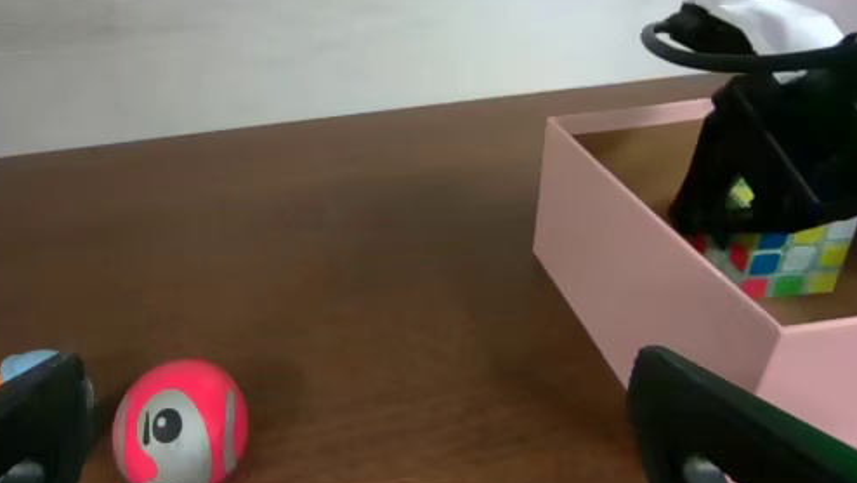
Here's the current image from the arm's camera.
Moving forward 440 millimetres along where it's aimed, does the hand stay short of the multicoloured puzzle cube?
No
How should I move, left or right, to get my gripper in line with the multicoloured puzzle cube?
Right
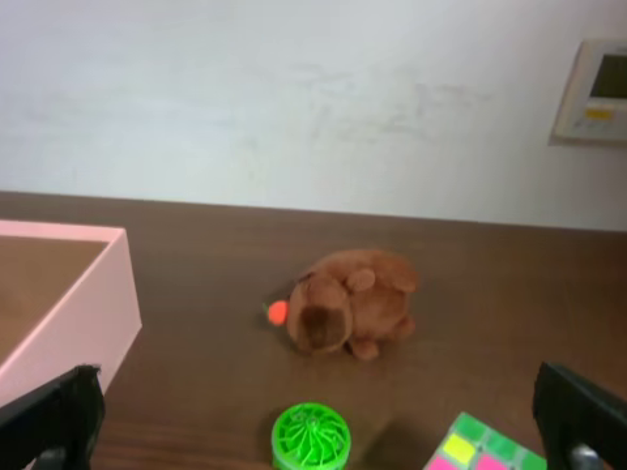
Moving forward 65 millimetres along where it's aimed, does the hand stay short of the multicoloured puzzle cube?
Yes
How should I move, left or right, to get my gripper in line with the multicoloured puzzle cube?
Right
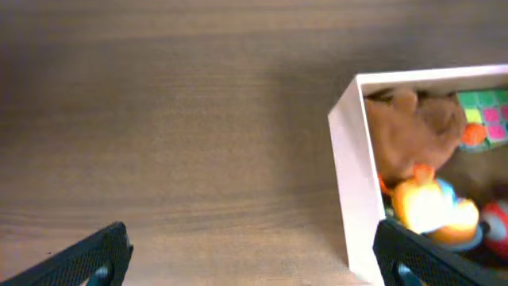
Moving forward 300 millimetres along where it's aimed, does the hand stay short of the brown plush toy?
No
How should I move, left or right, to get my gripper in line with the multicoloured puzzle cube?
Right
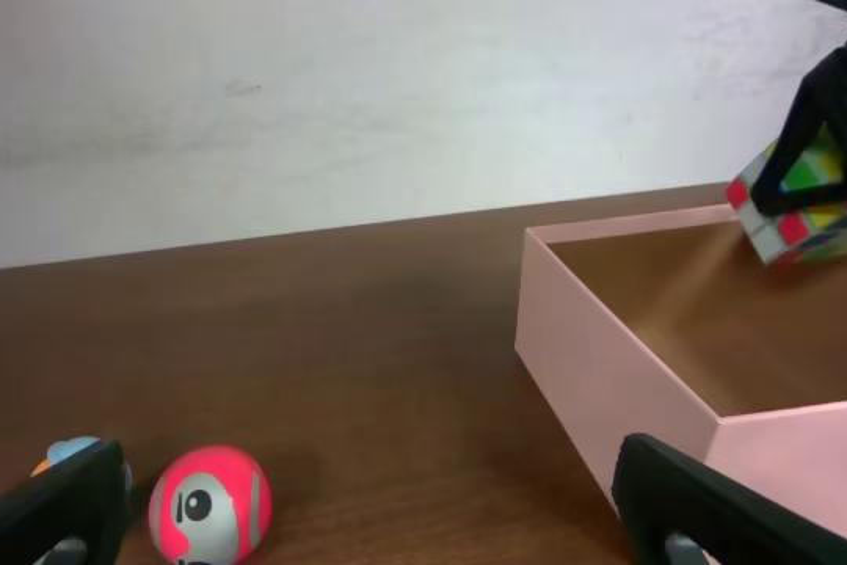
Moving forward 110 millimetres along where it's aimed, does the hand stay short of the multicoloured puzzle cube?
Yes
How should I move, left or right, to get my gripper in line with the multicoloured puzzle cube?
Right
